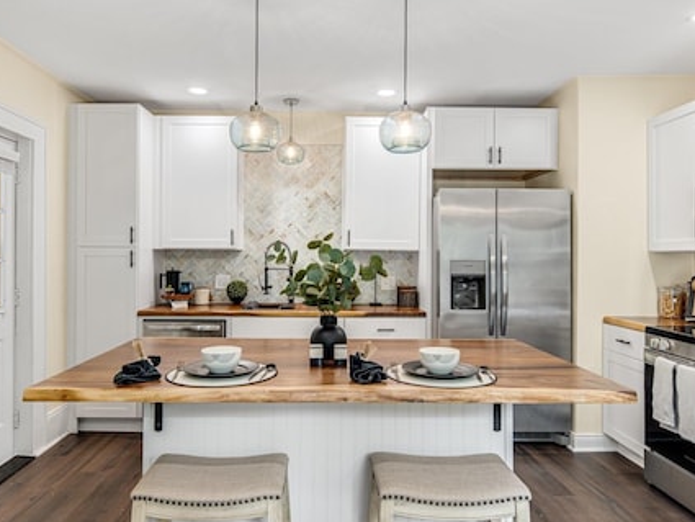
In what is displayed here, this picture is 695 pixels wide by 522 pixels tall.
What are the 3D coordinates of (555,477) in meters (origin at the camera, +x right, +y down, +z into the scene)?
(1.24, 1.30, 3.39)

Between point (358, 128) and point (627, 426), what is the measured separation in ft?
9.20

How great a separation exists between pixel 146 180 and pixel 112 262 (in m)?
0.67

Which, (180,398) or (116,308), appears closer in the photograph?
(180,398)

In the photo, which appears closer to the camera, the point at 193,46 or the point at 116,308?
the point at 193,46

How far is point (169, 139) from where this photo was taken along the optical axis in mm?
4432

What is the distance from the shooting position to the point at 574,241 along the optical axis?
398 cm

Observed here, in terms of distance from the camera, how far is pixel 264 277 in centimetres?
473

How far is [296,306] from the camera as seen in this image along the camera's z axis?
4.43 meters

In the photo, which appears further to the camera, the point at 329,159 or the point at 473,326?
the point at 329,159

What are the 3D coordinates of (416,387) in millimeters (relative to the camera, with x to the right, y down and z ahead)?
(205, 380, 1699)

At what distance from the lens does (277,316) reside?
4.10m

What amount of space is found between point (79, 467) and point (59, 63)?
8.36 ft

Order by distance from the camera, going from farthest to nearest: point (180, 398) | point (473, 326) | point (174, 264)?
1. point (174, 264)
2. point (473, 326)
3. point (180, 398)

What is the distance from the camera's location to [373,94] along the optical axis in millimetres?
4274

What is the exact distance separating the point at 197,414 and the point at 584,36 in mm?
2891

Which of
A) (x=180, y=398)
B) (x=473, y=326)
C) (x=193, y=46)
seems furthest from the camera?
(x=473, y=326)

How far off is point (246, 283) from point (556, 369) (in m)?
3.06

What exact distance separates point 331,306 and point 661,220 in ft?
9.10

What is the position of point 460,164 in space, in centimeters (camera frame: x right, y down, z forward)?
(84, -72, 428)

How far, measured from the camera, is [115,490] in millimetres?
3073

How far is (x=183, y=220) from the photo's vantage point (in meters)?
4.43

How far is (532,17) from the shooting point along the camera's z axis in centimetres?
301
